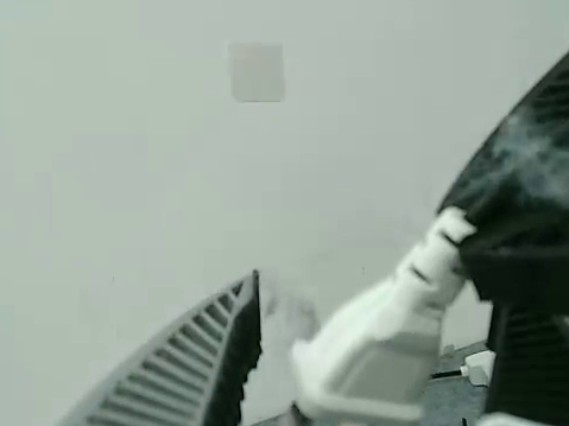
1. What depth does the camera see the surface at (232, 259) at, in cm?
approximately 55.2 centimeters
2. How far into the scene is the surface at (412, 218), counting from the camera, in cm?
approximately 63.0 centimeters
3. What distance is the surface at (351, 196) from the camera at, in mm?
approximately 598 millimeters
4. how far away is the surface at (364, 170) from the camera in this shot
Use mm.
approximately 601 millimeters
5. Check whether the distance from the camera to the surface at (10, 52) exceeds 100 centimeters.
no
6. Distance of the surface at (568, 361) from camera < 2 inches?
no
